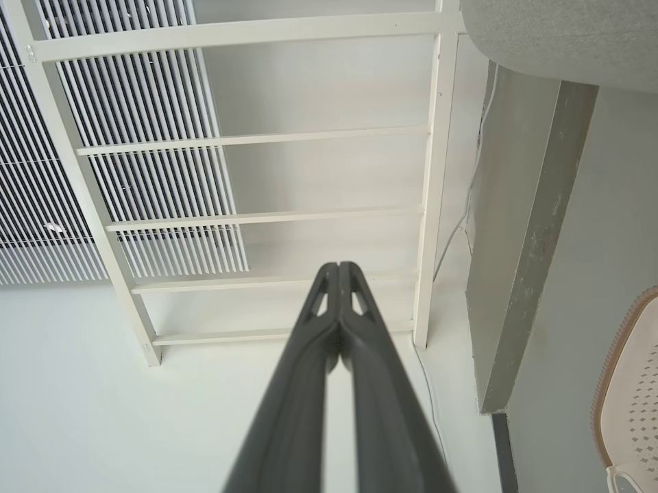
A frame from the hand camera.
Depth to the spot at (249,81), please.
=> 0.881 m.
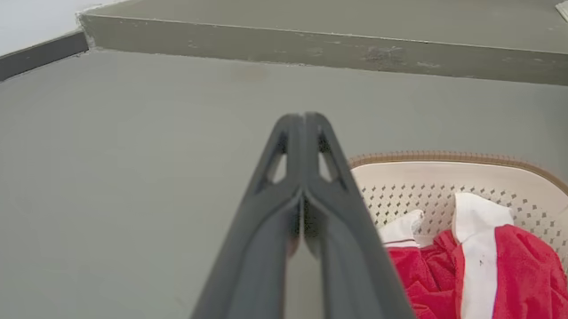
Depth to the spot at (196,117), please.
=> 0.724 m.
